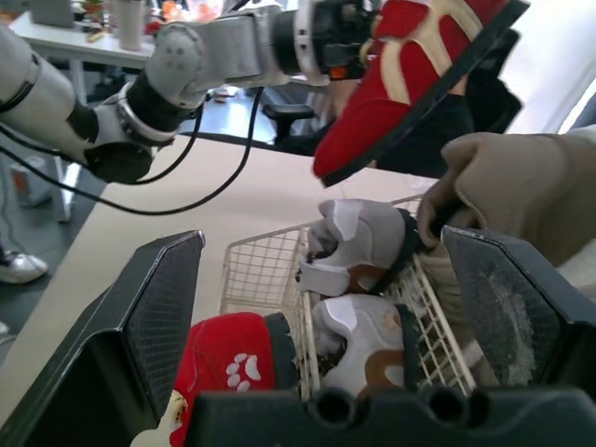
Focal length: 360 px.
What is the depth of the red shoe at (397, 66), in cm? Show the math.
Real size: about 5.3 cm
Opposite edges: (372, 41), (435, 103)
Size in the image = sqrt((435 - 372)^2 + (103 - 41)^2) = 88 px
Distance from the camera = focal length * real size / size in the image = 360 * 5.3 / 88 = 21.7 cm
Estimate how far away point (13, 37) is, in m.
0.281
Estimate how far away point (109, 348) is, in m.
0.060
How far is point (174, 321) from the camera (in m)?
0.080
